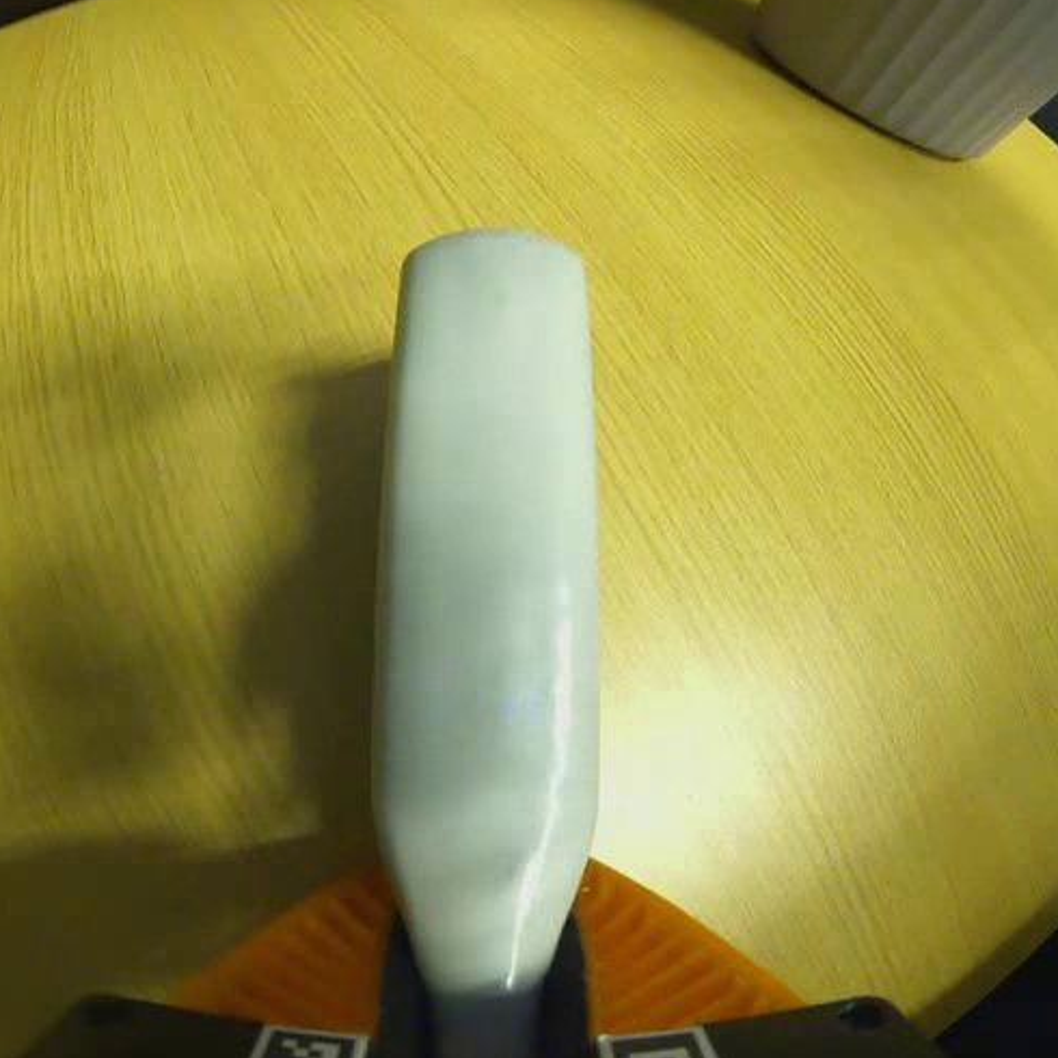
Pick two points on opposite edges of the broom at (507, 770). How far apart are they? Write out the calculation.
Actual span ~ 3.4 cm
Edges: (374, 770), (599, 770)
Apparent span = 599 - 374 = 225 px
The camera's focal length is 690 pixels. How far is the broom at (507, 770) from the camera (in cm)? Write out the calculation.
Depth = focal length * actual span / apparent span = 690 * 3.4 / 225 = 10.4 cm
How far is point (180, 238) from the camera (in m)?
0.175
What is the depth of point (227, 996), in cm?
7.7
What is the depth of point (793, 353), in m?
0.190
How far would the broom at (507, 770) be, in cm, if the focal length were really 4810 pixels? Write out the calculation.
Depth = focal length * actual span / apparent span = 4810 * 3.4 / 225 = 72.7 cm
